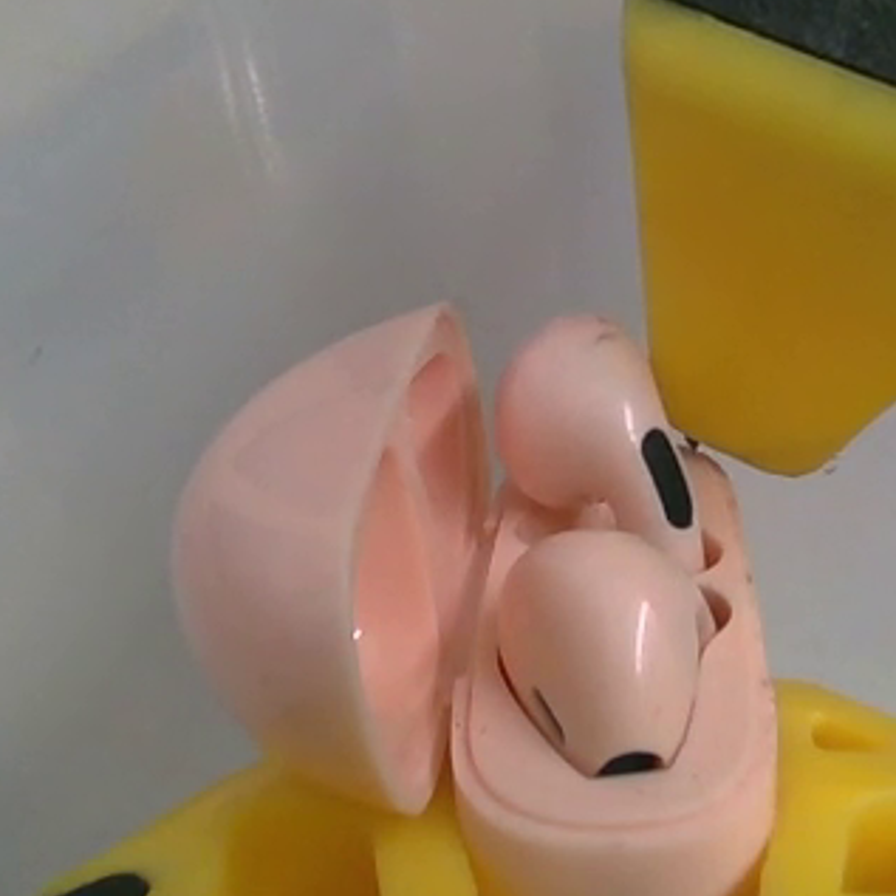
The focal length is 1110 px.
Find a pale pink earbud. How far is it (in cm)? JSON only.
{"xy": [580, 411], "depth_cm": 7.8}
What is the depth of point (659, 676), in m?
0.065
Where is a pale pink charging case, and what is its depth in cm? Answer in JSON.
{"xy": [340, 544], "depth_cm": 6.1}
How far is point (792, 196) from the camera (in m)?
0.075
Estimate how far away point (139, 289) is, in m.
0.334
